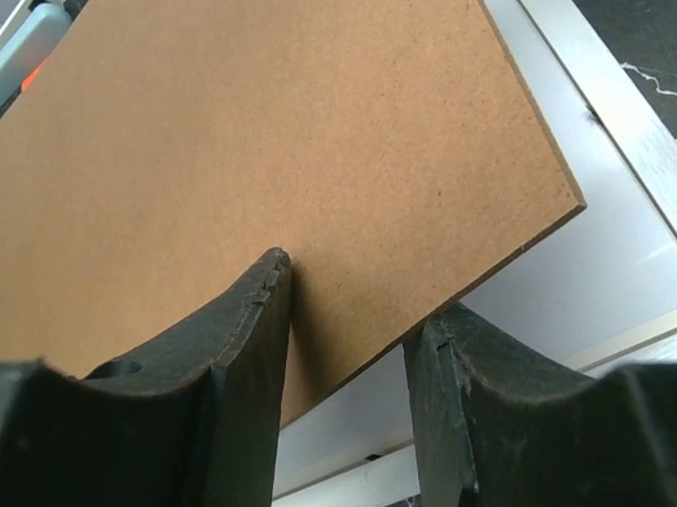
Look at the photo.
The board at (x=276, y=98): left or right of the hand? -> left
After a 8 cm push forward along its pointing axis, is the end effector still shy of the board? (yes/no) -> no
